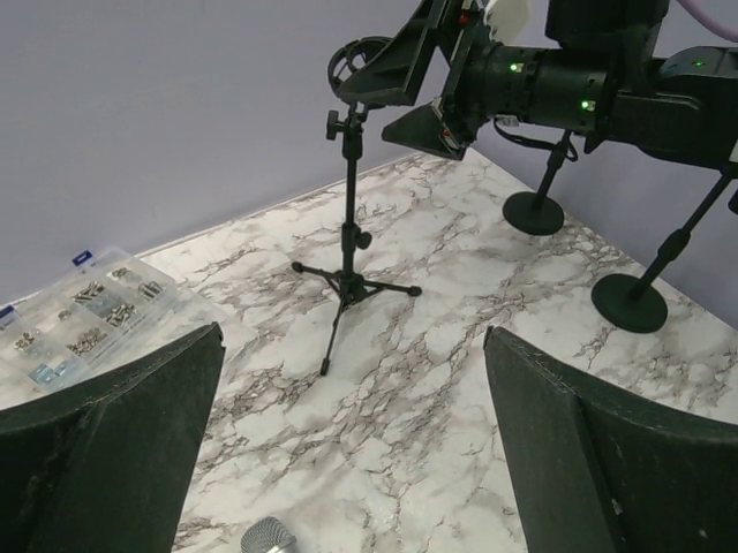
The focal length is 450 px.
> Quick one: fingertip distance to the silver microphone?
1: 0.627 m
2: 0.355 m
2
